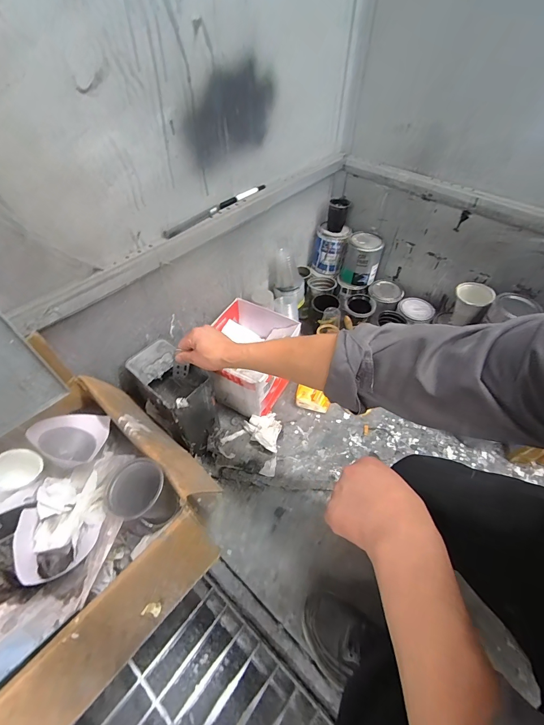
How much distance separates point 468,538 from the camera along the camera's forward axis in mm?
504

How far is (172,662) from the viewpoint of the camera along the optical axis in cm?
73.4

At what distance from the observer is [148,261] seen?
58.9cm

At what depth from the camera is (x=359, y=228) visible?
1041 millimetres

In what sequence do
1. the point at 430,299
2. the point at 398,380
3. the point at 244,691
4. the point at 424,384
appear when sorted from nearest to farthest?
the point at 424,384 → the point at 398,380 → the point at 244,691 → the point at 430,299

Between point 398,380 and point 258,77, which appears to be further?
point 258,77

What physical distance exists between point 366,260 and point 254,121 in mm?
487

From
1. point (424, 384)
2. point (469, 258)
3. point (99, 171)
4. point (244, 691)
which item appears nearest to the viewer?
point (424, 384)

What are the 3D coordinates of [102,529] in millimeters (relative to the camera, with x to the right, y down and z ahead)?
(-259, 255, 490)

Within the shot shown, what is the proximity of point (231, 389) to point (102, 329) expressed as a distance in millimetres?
317

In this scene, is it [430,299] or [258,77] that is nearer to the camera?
[258,77]

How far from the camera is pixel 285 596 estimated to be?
2.103 ft

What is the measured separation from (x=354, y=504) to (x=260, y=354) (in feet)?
0.82

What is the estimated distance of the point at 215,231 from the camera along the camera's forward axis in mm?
685

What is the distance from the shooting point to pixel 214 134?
0.62 m

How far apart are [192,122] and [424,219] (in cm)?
66.7

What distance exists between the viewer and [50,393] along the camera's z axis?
1.672 ft

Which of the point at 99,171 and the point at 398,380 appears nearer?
the point at 398,380

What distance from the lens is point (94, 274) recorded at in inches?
21.38

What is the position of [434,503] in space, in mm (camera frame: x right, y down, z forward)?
(279, 243, 552)

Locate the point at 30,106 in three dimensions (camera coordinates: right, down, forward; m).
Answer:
(-0.301, -0.319, 0.399)

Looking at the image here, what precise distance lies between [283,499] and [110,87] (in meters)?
0.80

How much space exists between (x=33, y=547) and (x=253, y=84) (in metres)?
0.88
